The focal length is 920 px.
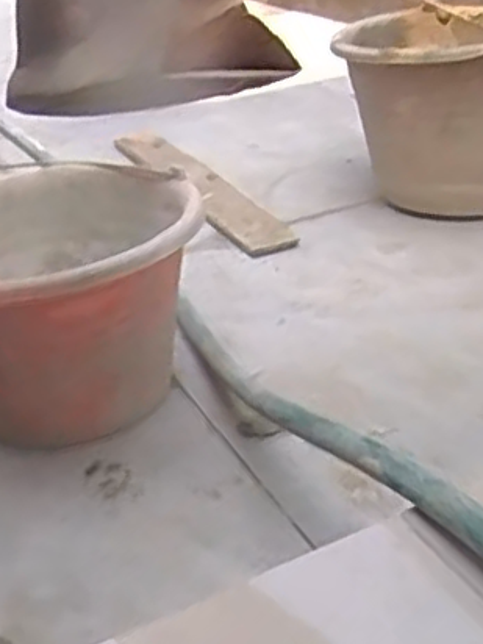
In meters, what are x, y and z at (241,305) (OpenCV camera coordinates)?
(0.001, -0.017, 0.882)

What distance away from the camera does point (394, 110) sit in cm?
101.8

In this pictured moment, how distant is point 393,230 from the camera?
100.9 cm

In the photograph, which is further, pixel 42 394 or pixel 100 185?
pixel 100 185

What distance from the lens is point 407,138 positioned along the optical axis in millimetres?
1025

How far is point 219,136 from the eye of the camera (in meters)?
1.501

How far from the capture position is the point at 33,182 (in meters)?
0.811

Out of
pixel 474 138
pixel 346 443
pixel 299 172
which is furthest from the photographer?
pixel 299 172

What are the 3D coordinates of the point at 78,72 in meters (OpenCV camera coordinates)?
(-0.080, -0.123, 0.453)

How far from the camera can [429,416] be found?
709 mm

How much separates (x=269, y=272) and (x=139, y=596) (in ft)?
1.435

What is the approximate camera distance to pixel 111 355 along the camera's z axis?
686 mm

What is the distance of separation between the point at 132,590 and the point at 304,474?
147 mm

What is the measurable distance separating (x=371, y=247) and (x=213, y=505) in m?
0.431

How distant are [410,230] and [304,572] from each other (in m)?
0.477

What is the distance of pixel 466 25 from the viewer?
1.079 metres

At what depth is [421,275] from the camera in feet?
3.007

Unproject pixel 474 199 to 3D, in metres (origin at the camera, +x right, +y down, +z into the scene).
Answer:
(0.261, -0.138, 1.019)

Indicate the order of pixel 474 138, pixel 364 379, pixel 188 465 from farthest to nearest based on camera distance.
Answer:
pixel 474 138
pixel 364 379
pixel 188 465

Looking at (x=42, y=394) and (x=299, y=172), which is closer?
(x=42, y=394)

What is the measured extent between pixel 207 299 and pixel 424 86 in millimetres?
344

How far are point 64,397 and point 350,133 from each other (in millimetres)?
930

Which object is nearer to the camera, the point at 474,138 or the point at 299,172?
the point at 474,138
